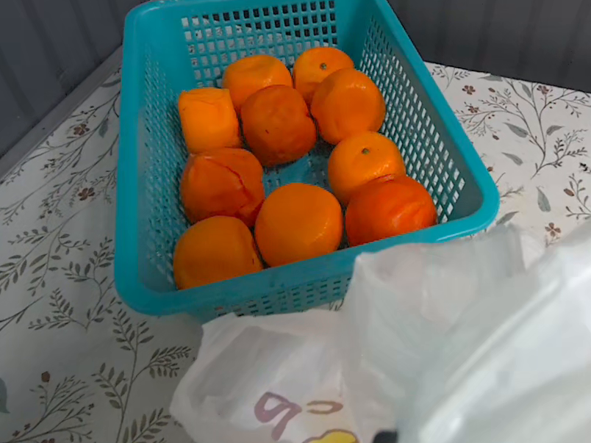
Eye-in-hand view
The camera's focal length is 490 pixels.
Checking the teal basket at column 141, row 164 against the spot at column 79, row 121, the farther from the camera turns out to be the spot at column 79, row 121.
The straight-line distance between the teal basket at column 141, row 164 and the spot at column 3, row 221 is 0.185 m.
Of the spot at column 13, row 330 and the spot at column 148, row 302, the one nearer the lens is the spot at column 148, row 302.
